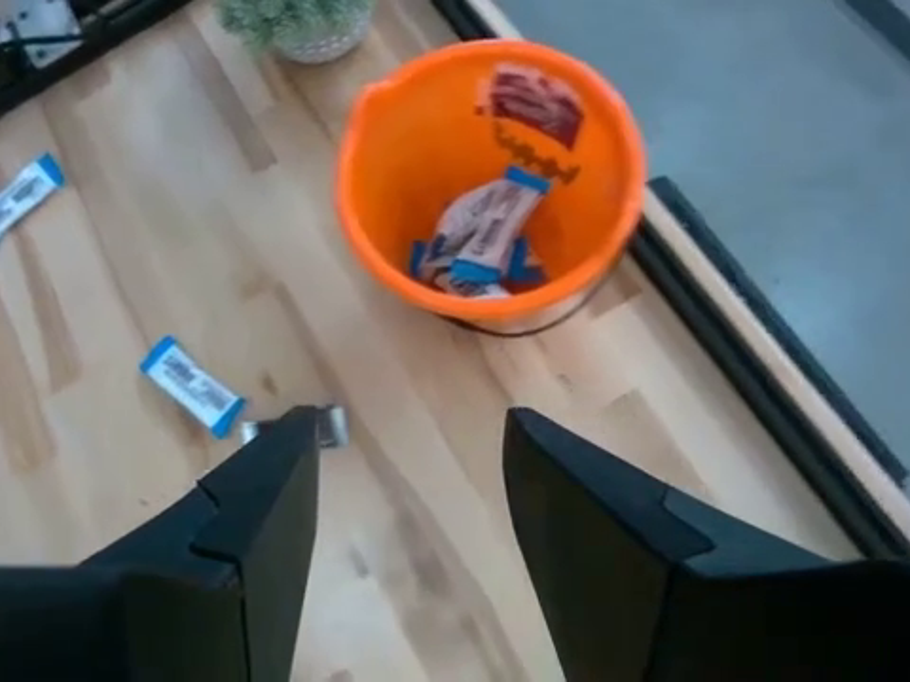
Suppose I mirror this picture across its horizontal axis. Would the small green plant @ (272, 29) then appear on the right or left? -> left
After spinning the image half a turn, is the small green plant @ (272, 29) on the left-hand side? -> no
